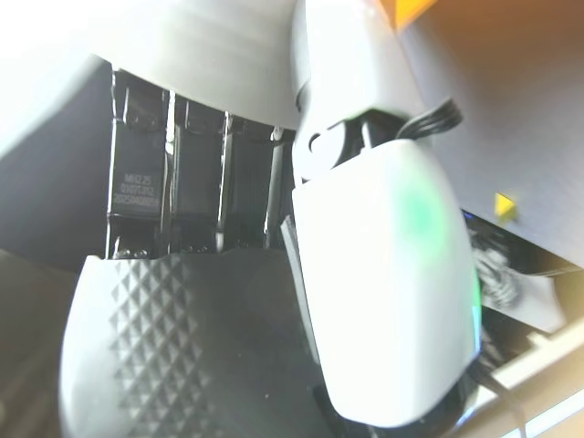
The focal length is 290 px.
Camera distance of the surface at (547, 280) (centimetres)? 108.5 cm
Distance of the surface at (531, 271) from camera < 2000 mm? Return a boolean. true
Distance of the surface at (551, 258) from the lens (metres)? 1.060 m
